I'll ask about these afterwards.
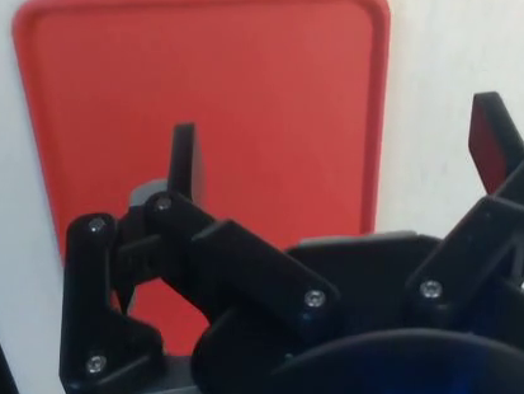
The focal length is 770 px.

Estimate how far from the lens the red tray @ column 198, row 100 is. Approximately 57.6 centimetres.
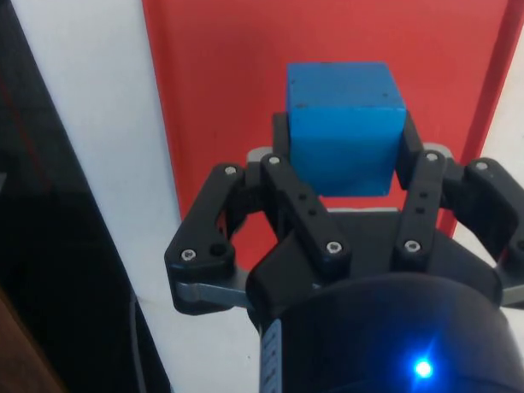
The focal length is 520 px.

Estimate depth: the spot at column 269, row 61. 39.7 centimetres.
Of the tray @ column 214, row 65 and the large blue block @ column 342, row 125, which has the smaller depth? It's the large blue block.
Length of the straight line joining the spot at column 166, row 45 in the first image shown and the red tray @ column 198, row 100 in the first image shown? My estimate is 4.9 centimetres.
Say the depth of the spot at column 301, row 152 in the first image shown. Depth: 60.3 centimetres.
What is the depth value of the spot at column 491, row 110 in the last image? Somewhere near 40.4 centimetres.
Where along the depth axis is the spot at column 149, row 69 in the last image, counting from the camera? It's 41.2 centimetres away.
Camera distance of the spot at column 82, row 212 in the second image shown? Somewhere near 159.0 centimetres.
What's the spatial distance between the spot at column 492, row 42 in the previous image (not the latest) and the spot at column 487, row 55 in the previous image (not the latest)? About 0.9 centimetres.
